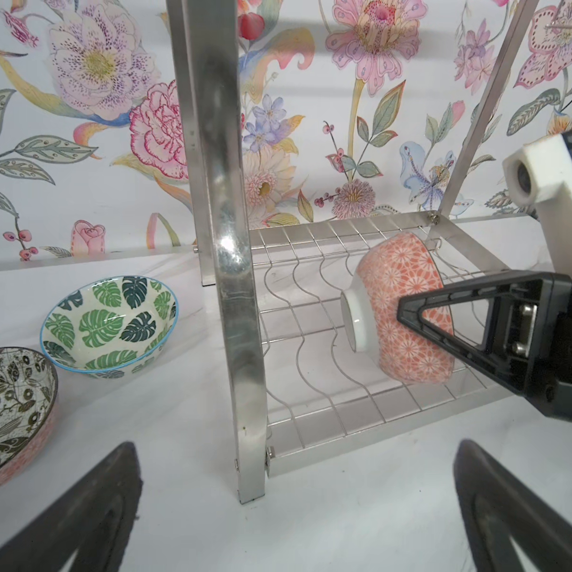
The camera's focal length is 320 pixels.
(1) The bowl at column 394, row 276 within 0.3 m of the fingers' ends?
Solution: Yes.
